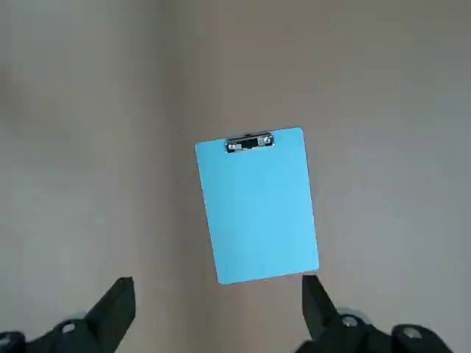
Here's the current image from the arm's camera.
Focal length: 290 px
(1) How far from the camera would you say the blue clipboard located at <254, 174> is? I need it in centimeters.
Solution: roughly 59.1 cm
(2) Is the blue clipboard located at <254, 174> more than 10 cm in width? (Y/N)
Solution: Y
